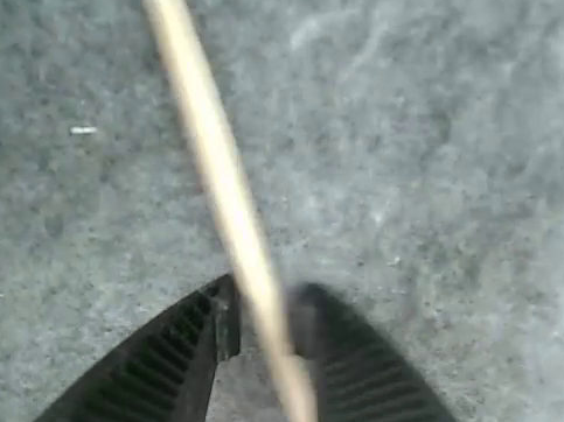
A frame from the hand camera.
What is the depth value of the point at (403, 76)?
11.3 centimetres.
Determine whether the point at (396, 72) or the point at (369, 304) is closer to the camera.
The point at (396, 72).
how far away is the point at (364, 4) from the camera in this shot
10.7 centimetres.
